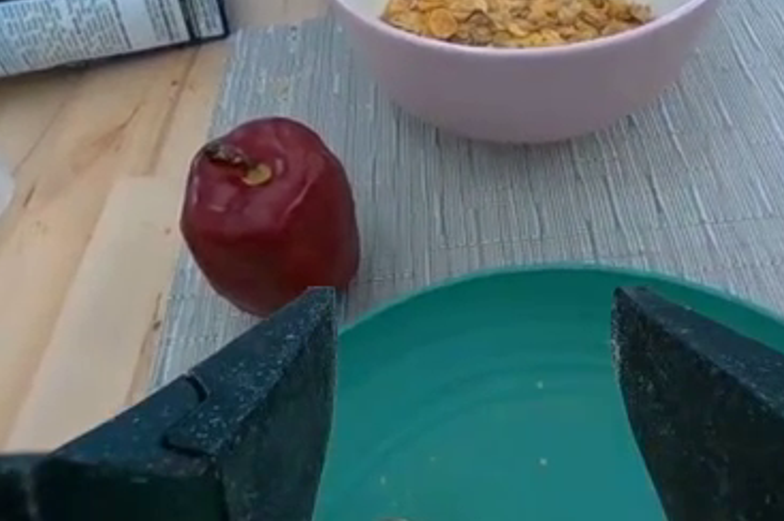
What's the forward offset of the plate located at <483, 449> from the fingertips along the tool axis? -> 9.5 cm.
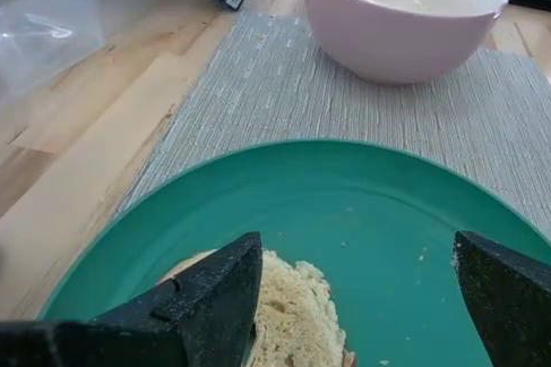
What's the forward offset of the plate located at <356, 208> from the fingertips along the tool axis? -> 11.9 cm.
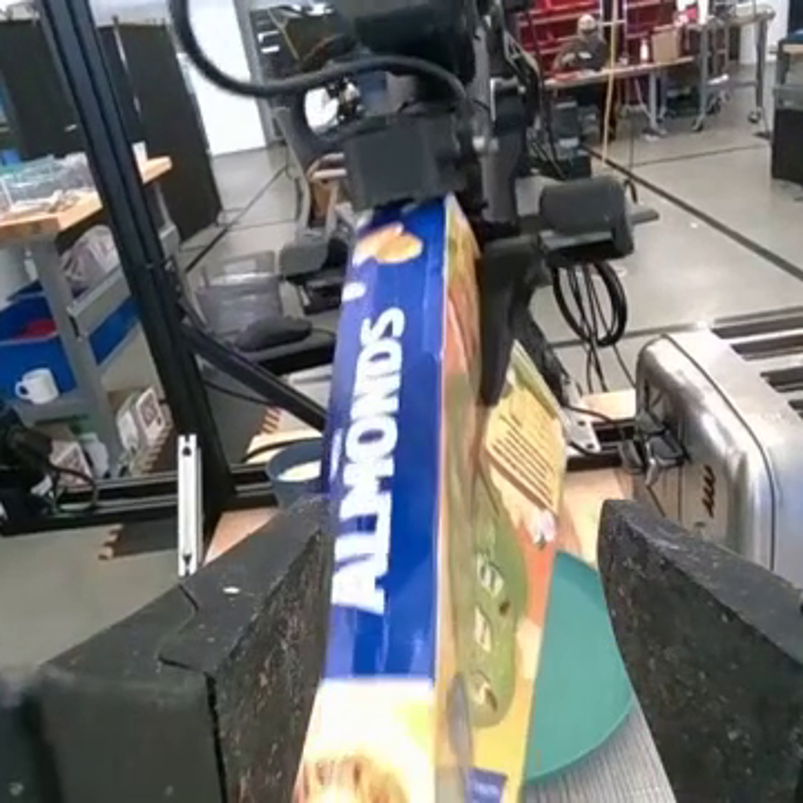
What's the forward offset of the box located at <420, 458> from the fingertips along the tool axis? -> 14.6 cm.
